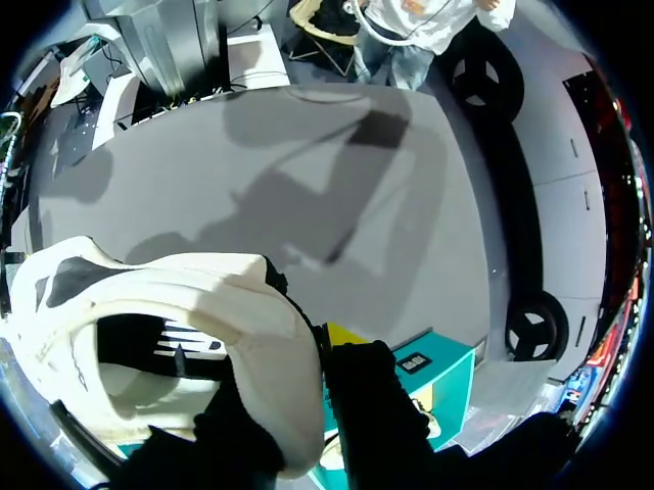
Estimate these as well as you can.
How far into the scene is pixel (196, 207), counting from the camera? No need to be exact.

approx. 33 cm

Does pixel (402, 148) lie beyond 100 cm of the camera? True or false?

false

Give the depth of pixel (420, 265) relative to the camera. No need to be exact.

approx. 44 cm

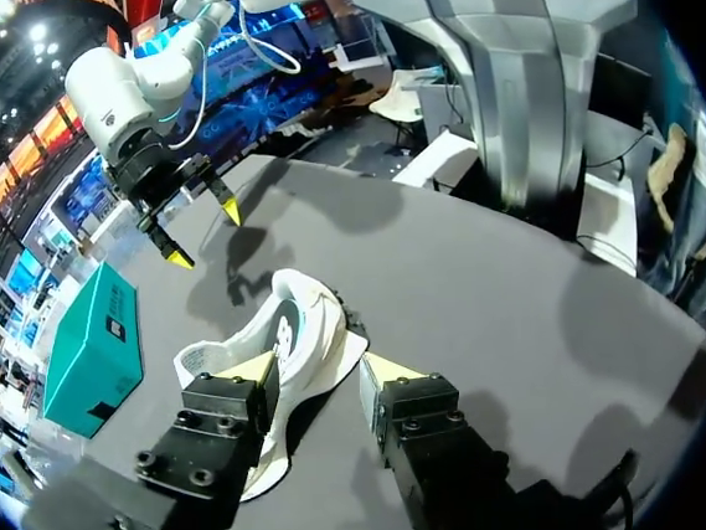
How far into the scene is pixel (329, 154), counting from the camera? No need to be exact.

approx. 244 cm

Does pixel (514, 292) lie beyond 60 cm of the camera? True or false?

false

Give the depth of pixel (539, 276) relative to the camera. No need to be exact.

approx. 26 cm

